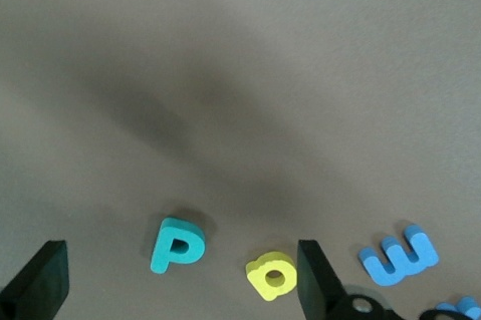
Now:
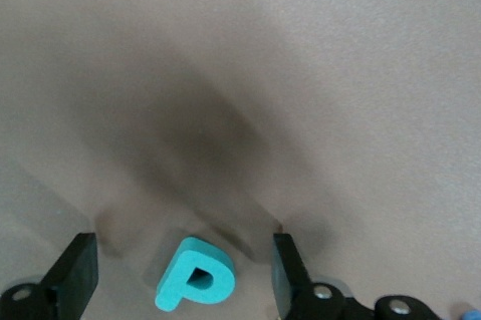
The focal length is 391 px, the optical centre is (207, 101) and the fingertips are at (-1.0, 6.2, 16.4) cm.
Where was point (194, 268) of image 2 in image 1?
[173, 239]
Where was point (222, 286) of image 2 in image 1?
[196, 249]
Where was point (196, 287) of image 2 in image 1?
[177, 252]
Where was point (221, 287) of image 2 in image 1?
[195, 250]
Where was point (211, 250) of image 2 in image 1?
[184, 224]
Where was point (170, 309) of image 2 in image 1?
[162, 271]
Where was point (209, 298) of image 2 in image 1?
[188, 259]
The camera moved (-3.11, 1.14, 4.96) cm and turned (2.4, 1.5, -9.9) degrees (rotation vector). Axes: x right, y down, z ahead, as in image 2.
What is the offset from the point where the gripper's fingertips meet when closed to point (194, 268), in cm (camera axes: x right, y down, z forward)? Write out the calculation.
In image 1: (173, 239)
Lens distortion: small
Without the rotation = (173, 239) rotated by (-2.4, -1.5, 9.9) degrees = (137, 249)
Parallax in x = 137 - 194 = -57 px
Pixels from centre = 137 - 207 = -70 px
Depth = (focal length * move right - pixels from centre * move ahead) / parallax = (391 * (-3.11) - (-70) * 4.96) / (-57) = (-1216.01 - (-347.2)) / (-57) = -868.81 / (-57) = 15.2 cm
Right of the camera = (x - centre x) * depth / focal length = (194 - 207) * 15.2 / 391 = -0.5 cm
Down from the camera = (y - centre y) * depth / focal length = (268 - 101) * 15.2 / 391 = 6.5 cm
From the fingertips = (right, down, depth) - fingertips = (-0.5, 6.5, 15.2) - (-1.0, 6.2, 16.4) = (0.5, 0.3, -1.2) cm
Would closing now pinch that exact spot? yes
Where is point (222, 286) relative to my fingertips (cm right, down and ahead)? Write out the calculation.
In image 1: (196, 249)
Lens distortion: small
Without the rotation = (196, 249) rotated by (-2.4, -1.5, 9.9) degrees = (158, 263)
Parallax in x = 158 - 222 = -64 px
Pixels from centre = 158 - 207 = -49 px
Depth = (focal length * move right - pixels from centre * move ahead) / parallax = (391 * (-3.11) - (-49) * 4.96) / (-64) = (-1216.01 - (-243.04)) / (-64) = -972.97 / (-64) = 15.2 cm
Right of the camera = (x - centre x) * depth / focal length = (222 - 207) * 15.2 / 391 = 0.6 cm
Down from the camera = (y - centre y) * depth / focal length = (286 - 101) * 15.2 / 391 = 7.2 cm
From the fingertips = (right, down, depth) - fingertips = (0.6, 7.2, 15.2) - (-1.0, 6.2, 16.4) = (1.6, 1.0, -1.2) cm
Would closing now pinch that exact spot? maybe
